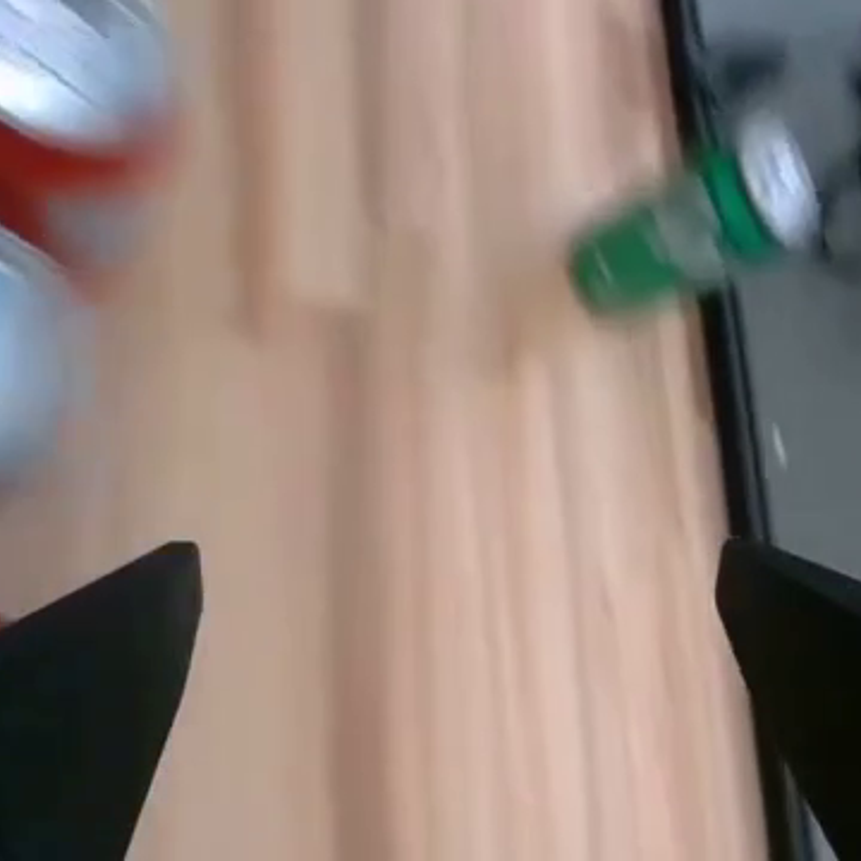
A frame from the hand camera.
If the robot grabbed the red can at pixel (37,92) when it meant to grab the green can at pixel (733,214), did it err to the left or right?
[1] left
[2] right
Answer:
[1] left
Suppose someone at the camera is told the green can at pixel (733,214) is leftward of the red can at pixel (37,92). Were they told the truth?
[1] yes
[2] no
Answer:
[2] no
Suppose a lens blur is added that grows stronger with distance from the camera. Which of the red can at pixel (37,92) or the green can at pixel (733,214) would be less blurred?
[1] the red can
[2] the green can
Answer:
[1] the red can
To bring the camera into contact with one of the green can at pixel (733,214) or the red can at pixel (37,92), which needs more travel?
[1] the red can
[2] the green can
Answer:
[2] the green can
